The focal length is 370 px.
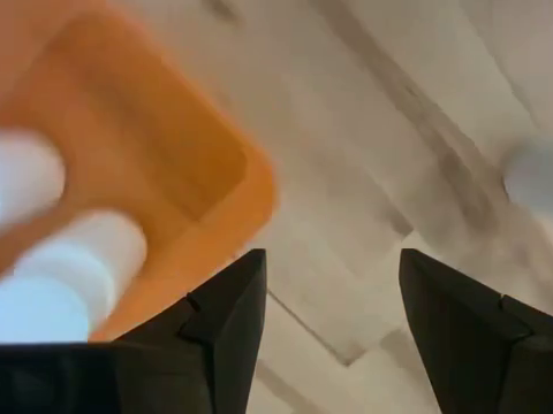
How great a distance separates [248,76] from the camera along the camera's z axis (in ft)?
0.61

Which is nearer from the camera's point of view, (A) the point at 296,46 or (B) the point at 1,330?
(B) the point at 1,330

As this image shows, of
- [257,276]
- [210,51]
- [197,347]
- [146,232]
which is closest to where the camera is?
[197,347]

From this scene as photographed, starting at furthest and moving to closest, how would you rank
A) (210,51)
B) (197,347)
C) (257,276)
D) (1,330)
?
(210,51) → (1,330) → (257,276) → (197,347)

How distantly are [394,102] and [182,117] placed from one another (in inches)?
4.28

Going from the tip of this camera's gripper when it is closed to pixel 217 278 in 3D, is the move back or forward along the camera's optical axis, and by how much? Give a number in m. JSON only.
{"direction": "back", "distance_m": 0.022}

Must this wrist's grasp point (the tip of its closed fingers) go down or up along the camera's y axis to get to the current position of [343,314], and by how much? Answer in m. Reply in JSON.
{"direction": "down", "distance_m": 0.046}

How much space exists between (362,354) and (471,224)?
10.3 cm

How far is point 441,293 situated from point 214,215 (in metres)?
0.14

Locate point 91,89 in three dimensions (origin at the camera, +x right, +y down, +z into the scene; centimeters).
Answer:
(-8.8, -5.7, 18.6)

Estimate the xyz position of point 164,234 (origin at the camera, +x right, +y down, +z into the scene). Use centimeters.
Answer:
(-5.9, 1.4, 20.5)

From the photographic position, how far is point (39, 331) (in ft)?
0.45

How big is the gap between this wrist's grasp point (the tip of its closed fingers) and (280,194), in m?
0.10

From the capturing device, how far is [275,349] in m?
0.23

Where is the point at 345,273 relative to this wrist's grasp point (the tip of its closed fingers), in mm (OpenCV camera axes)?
(21, 20, 107)

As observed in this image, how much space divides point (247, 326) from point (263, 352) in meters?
0.16

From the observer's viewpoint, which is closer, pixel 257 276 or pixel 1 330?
pixel 257 276

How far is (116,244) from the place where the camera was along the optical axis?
6.78 inches

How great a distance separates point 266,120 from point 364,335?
5.52 inches

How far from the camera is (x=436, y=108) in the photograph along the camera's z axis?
19.3cm

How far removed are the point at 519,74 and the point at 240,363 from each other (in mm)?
204

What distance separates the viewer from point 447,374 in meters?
0.08

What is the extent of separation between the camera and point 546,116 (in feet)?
0.64

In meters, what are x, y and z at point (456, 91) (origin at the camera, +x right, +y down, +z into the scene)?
(0.096, -0.061, 0.191)

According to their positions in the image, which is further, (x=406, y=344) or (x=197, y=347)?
(x=406, y=344)

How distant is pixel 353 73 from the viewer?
187mm

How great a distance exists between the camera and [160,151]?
0.19 m
